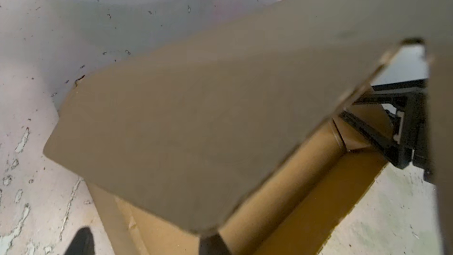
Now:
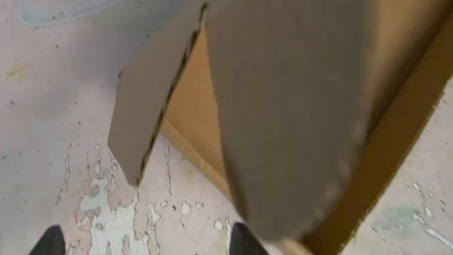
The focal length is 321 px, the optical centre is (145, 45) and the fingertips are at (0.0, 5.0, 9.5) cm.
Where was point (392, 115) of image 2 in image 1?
[268, 246]
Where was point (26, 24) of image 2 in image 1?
out of view
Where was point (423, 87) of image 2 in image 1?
[304, 226]
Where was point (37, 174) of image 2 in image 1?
out of view
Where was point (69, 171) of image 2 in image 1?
out of view
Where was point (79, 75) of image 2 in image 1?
[10, 51]
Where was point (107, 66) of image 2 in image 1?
[47, 59]
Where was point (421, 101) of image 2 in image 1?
[306, 237]
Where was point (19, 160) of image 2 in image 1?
out of view
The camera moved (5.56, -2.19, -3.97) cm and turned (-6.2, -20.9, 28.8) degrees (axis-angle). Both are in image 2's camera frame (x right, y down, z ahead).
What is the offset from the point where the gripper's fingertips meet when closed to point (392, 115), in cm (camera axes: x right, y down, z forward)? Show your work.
Same point in image 1: (268, 246)
Lens distortion: small
Corrected for the turn = (268, 246) rotated by (6.2, 20.9, -28.8) degrees = (521, 119)
Disparity in x = 521 - 392 = 129 px
Pixels from centre = 521 - 145 = 376 px
Depth = (focal length × move right - pixels from centre × move ahead) / disparity = (321 × 5.56 - 376 × (-3.97)) / 129 = (1784.76 - (-1492.72)) / 129 = 3277.48 / 129 = 25.4 cm
Right of the camera ≈ 19.6 cm
Down from the camera ≈ 5.0 cm
From the fingertips = (right, down, depth) - fingertips = (19.6, 5.0, 25.4) - (0.0, 5.0, 9.5) = (19.6, 0.0, 15.9) cm
Between the fingers? no
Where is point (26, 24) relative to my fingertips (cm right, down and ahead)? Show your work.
Same point in image 1: out of view, so can't triangulate
Depth by eye ≈ 31.1 cm
Right of the camera = (x - centre x) × depth / focal length = (26 - 145) × 31.1 / 321 = -11.5 cm
Down from the camera = (y - centre y) × depth / focal length = (24 - 45) × 31.1 / 321 = -2.0 cm
From the fingertips = (right, down, depth) - fingertips = (-11.5, -2.0, 31.1) - (0.0, 5.0, 9.5) = (-11.5, -7.0, 21.6) cm
Between the fingers? no
